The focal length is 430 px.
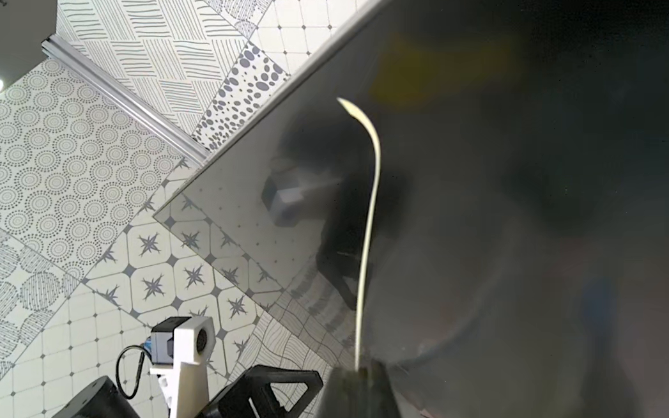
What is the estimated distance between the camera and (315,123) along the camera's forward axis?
0.139 meters

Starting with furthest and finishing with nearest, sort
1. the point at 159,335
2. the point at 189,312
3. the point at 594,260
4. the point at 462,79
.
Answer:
the point at 189,312 > the point at 159,335 > the point at 594,260 > the point at 462,79

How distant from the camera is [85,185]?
895mm

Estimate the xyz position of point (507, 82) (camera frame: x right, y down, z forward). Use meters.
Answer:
(0.035, -0.024, 0.082)

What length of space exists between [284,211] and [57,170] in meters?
0.830

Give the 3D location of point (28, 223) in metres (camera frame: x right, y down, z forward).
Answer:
(-0.565, 0.018, 0.833)

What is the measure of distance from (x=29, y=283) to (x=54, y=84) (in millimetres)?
378

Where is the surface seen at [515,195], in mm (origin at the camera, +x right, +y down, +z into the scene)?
(47, -4, 109)

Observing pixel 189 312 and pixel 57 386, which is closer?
pixel 57 386

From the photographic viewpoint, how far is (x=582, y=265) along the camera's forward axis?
116mm

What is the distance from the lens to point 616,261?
0.106m

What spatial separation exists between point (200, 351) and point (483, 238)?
1.086ft

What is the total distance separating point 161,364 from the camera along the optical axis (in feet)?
1.332

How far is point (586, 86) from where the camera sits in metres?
0.073

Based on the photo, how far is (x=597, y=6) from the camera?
6.1cm

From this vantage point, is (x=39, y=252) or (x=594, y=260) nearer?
(x=594, y=260)

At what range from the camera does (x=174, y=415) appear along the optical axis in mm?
401

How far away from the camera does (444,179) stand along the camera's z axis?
0.399 feet

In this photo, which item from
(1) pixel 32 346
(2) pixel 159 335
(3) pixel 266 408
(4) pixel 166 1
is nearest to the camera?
(2) pixel 159 335

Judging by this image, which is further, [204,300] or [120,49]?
[204,300]

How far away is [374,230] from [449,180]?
0.207ft

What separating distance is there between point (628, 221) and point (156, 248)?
95.0cm
